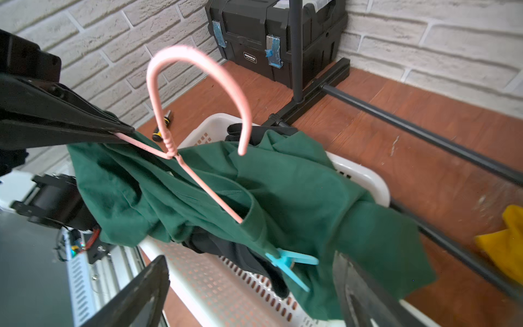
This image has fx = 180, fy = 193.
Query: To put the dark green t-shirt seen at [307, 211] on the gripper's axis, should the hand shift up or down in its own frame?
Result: Down
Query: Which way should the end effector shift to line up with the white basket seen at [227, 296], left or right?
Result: Left
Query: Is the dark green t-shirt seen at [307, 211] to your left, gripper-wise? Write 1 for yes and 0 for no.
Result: 0
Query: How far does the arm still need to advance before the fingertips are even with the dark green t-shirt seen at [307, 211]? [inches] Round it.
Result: Around 5 in
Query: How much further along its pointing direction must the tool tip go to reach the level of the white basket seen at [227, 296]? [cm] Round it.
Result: Around 9 cm
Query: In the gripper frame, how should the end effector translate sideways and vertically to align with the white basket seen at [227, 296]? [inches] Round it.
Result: Left: 1 in and down: 8 in
